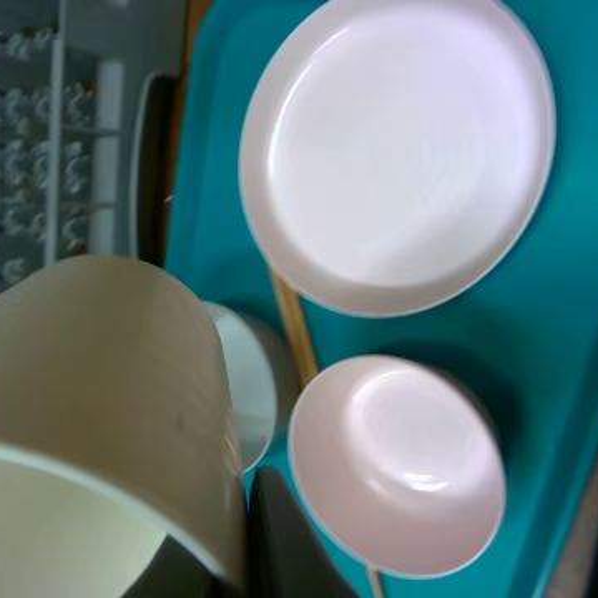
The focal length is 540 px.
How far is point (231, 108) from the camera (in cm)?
38.7
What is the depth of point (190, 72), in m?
0.39
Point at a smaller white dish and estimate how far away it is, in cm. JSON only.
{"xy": [396, 455], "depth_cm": 31.3}
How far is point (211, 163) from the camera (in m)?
0.40
